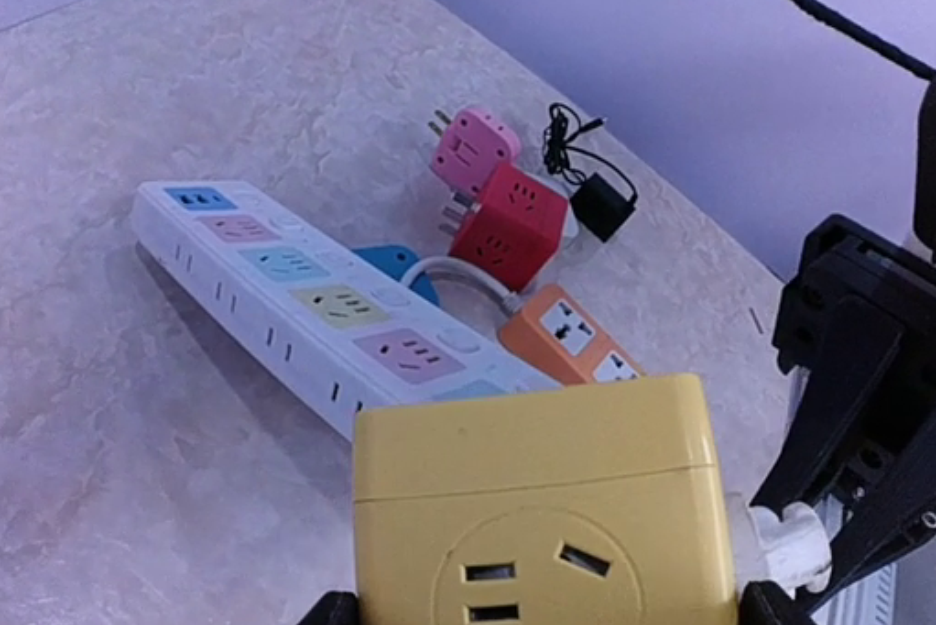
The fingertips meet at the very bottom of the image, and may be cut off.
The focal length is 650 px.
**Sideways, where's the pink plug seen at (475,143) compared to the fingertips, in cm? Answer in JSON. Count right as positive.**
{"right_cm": -4.7}

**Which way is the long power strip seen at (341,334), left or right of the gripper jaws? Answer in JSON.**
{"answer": "left"}

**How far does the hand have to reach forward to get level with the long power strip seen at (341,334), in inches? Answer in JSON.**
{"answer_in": 6.5}

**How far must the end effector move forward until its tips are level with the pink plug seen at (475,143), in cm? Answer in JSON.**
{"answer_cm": 41.3}

